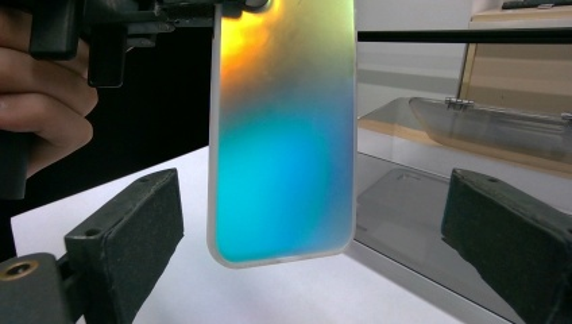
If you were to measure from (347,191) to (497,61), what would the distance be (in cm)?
139.7

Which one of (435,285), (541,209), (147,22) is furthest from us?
(435,285)

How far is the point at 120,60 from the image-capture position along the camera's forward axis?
0.145m

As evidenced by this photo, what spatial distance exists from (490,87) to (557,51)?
9.06 inches

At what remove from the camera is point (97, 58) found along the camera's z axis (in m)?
0.142

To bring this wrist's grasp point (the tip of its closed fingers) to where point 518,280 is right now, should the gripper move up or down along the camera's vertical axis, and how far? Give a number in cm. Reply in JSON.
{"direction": "down", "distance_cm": 2.1}

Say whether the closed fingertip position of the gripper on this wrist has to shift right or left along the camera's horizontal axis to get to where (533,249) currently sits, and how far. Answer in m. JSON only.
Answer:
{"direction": "right", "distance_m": 0.045}

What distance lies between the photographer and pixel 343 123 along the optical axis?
0.148 meters

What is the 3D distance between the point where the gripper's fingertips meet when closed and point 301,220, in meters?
0.031

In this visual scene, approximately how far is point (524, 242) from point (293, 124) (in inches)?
3.67

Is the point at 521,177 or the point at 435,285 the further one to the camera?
the point at 521,177

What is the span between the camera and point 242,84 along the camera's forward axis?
126 millimetres

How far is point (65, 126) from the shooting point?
13.5 cm

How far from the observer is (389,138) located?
0.374 meters

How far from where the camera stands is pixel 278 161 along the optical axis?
0.132 meters

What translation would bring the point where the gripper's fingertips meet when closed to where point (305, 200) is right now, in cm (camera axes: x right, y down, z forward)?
(0.1, 1.2, 2.5)

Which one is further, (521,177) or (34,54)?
(521,177)

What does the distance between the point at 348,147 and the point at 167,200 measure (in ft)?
0.310

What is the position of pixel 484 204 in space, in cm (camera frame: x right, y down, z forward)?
(5.2, 1.1, 7.5)

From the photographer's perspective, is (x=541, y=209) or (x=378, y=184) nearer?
(x=541, y=209)

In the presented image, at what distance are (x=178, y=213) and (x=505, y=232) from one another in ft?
0.288

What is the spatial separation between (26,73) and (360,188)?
32.2cm

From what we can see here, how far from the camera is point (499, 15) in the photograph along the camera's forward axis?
110.3 cm

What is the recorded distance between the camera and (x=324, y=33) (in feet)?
0.476

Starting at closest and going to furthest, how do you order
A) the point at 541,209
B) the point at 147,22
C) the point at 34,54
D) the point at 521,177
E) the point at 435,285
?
the point at 541,209, the point at 34,54, the point at 147,22, the point at 435,285, the point at 521,177

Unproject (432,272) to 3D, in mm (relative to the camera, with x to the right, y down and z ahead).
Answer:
(123, 92, 243)

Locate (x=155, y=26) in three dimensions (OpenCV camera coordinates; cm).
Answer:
(-6.6, -6.9, 14.8)
